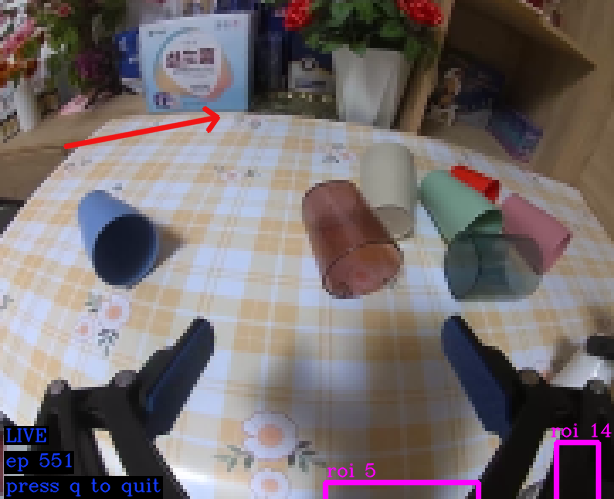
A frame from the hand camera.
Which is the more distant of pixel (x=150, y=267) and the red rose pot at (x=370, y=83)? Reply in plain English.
Comparing the red rose pot at (x=370, y=83) and pixel (x=150, y=267), the more distant object is the red rose pot at (x=370, y=83).
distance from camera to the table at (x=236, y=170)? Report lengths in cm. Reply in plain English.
Measured from the camera, the table at (x=236, y=170) is 37.0 centimetres away.
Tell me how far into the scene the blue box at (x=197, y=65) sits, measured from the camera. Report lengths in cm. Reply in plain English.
The camera's distance to the blue box at (x=197, y=65) comes out to 49.7 centimetres.
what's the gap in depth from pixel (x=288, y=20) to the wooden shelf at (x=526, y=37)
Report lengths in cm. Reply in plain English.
Behind pixel (x=288, y=20), at a greater camera distance, sits the wooden shelf at (x=526, y=37), by 11.4 centimetres.
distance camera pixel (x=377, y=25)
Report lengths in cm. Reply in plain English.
Pixel (x=377, y=25) lies at roughly 34.0 centimetres from the camera.
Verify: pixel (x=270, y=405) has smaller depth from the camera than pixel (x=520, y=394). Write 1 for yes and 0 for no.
0
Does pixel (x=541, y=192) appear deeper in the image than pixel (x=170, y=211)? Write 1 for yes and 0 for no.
1
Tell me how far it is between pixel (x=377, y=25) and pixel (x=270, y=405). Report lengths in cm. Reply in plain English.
The straight-line distance between pixel (x=377, y=25) and pixel (x=270, y=405) is 51.5 centimetres.
